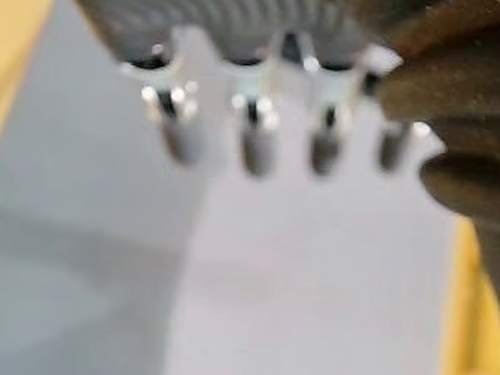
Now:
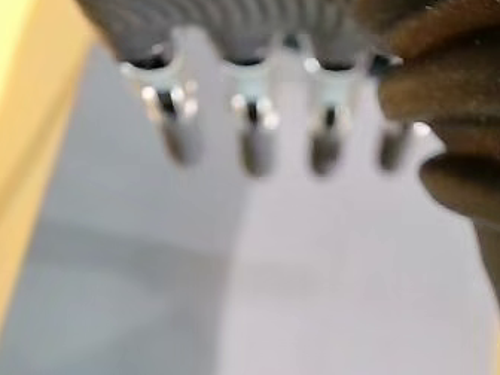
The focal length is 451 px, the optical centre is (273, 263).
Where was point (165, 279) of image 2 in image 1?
[114, 275]
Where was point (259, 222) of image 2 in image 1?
[215, 222]
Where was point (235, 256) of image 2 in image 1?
[189, 256]
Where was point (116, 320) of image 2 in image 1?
[59, 316]
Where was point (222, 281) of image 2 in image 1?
[173, 281]
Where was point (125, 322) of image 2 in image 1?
[68, 318]
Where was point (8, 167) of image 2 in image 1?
out of view
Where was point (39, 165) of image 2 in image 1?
out of view
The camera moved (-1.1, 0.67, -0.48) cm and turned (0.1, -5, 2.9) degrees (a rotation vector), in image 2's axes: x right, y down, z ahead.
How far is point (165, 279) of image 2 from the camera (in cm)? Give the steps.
Same point in image 1: (114, 275)
Lens distortion: small
With the camera's turn undone = (114, 275) rotated by (-0.1, 5, -2.9) degrees = (158, 282)
Shift in x = 158 - 165 = -7 px, too small to triangulate
Depth ≈ 76.7 cm
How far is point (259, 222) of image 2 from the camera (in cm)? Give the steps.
Same point in image 1: (215, 222)
Lens distortion: small
With the camera's turn undone = (215, 222) rotated by (-0.1, 5, -2.9) degrees = (253, 225)
Shift in x = 253 - 259 = -6 px, too small to triangulate
Depth ≈ 82.4 cm
